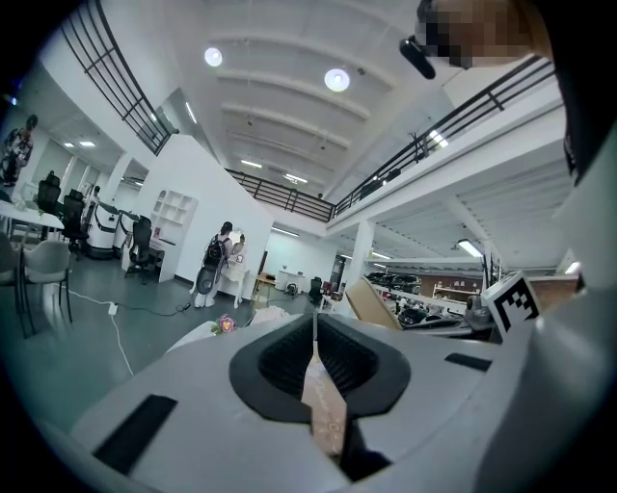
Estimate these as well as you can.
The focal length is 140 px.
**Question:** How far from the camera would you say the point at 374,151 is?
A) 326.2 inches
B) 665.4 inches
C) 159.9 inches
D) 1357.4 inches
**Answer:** C

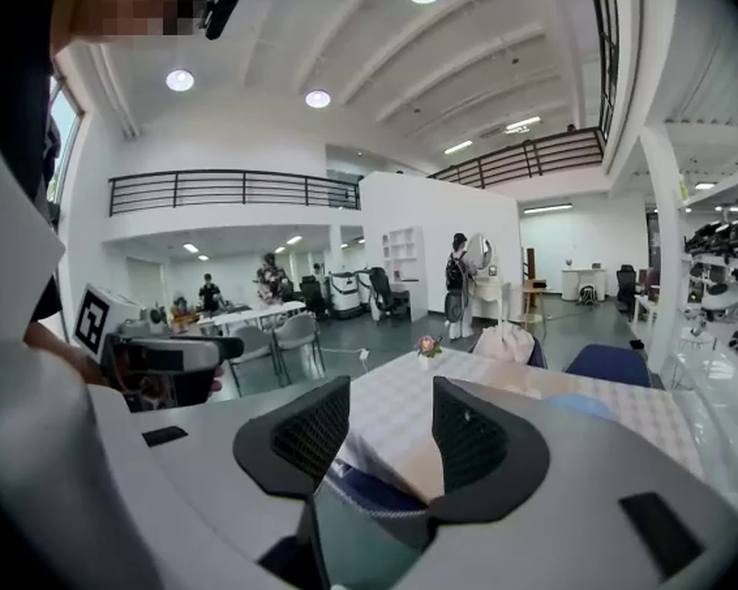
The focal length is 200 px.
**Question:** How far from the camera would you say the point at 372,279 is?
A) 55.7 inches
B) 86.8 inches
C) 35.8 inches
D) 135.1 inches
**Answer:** D

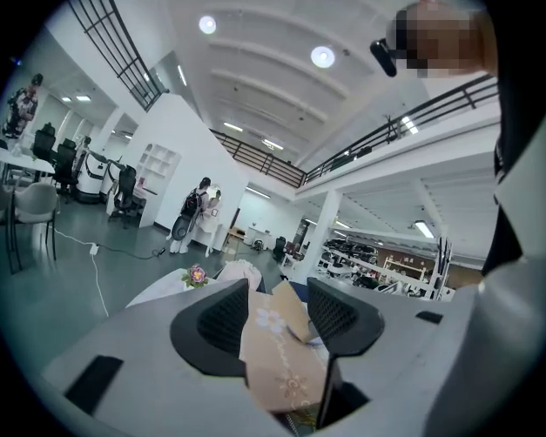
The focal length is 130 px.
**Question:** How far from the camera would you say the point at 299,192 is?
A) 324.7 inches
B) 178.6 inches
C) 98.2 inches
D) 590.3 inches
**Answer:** B

